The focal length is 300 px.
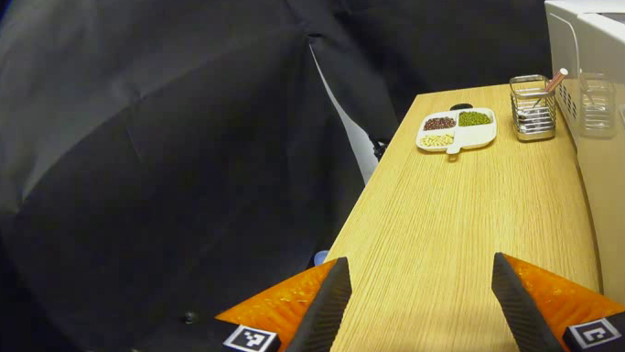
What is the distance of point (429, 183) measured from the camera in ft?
1.50

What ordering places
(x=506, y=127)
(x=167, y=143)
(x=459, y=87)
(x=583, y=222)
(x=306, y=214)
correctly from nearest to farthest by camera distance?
(x=583, y=222) → (x=506, y=127) → (x=167, y=143) → (x=459, y=87) → (x=306, y=214)

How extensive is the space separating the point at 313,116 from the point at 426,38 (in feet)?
1.52

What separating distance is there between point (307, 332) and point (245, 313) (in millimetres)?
27

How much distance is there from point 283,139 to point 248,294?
509 millimetres

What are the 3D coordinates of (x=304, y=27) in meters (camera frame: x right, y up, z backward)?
(-0.061, 0.543, -0.864)

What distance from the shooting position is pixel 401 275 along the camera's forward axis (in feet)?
1.10

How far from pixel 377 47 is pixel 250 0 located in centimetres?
45.3

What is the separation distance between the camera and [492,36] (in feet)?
1.99

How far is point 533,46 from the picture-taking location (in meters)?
0.56

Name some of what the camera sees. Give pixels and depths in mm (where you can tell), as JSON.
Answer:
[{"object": "bench", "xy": [457, 225], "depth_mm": 359}, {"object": "wire holder", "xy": [533, 107]}]

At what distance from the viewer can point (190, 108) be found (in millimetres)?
614

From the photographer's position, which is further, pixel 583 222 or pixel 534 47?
pixel 534 47

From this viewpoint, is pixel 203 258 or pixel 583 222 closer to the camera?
pixel 583 222

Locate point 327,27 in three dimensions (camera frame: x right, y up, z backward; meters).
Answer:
(0.017, 0.554, -0.865)

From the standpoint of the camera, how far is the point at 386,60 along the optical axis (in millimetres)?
876

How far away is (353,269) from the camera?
0.37 metres

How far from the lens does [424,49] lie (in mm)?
752
